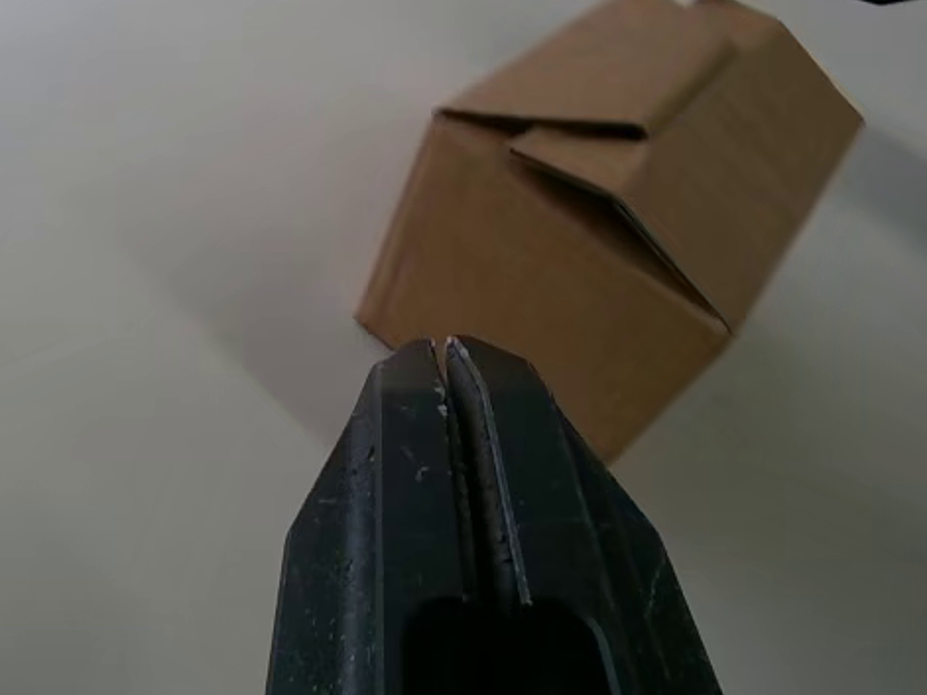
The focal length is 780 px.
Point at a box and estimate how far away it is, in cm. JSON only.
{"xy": [607, 199], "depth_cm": 14.9}
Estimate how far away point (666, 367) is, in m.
0.147
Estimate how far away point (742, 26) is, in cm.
19.0
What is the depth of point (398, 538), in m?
0.060
